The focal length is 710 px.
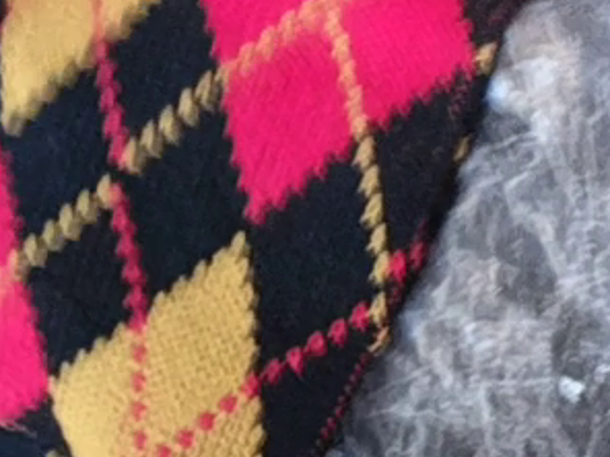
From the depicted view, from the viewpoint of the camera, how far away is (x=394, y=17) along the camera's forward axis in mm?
92

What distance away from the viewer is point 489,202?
0.319ft

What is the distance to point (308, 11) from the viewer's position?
0.299ft

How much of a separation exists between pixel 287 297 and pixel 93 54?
0.141ft

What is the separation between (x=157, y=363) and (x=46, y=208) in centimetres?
2.7

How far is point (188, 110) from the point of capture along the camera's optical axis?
0.09 metres

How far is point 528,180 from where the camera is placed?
9.6 centimetres

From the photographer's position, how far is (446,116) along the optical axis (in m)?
0.09

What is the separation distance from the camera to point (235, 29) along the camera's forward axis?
0.09 metres

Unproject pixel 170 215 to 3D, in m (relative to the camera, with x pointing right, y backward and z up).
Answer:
(-0.018, -0.093, 0.002)

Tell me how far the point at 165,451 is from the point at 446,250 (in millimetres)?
47

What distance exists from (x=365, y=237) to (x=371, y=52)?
0.02m

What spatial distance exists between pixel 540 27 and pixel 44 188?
75mm

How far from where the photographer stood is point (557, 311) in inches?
3.73

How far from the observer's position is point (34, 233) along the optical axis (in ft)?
0.32

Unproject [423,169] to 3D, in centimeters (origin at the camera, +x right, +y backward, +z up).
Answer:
(1.6, -9.4, 0.8)

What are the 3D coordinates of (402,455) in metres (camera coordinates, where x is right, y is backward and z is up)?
(0.015, -0.098, -0.032)
